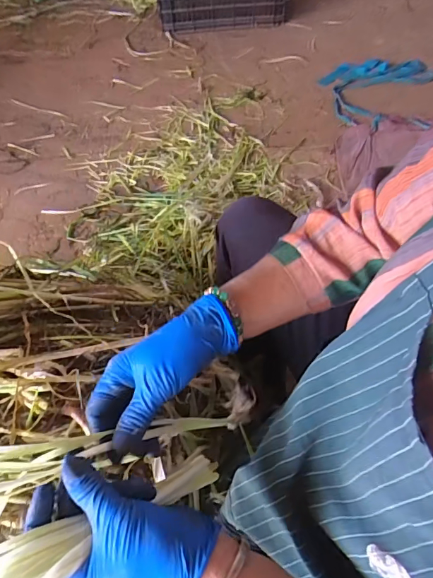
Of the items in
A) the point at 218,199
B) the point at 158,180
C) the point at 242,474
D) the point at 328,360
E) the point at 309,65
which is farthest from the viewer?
the point at 309,65

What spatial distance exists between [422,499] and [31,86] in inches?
63.70

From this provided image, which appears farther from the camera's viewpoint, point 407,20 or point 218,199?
point 407,20

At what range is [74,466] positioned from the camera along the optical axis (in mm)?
284

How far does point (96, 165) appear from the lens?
1.19 metres

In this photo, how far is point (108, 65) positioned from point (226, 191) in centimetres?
78.5

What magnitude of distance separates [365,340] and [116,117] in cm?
122.7

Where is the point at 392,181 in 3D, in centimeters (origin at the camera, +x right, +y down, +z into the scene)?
(14.1, -8.6, 33.0)

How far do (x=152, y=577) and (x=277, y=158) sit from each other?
3.571 feet

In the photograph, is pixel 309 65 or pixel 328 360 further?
pixel 309 65

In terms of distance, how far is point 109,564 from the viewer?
0.860 ft

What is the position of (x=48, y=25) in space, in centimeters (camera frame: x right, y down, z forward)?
(-67.5, -105.9, 161.7)

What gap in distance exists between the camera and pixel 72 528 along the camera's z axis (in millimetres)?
279

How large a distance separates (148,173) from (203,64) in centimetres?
58.4

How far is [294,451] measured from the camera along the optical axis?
328mm

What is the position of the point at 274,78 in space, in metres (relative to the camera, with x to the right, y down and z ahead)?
(0.199, -0.722, 1.395)

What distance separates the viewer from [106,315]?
1.728 ft

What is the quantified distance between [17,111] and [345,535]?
1.47 m

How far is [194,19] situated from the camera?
5.115ft

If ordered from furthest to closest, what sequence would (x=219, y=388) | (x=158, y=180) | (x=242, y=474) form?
(x=158, y=180), (x=219, y=388), (x=242, y=474)

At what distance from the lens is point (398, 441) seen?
0.793 ft

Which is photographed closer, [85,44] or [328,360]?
[328,360]

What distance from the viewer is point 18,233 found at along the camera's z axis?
1.04m
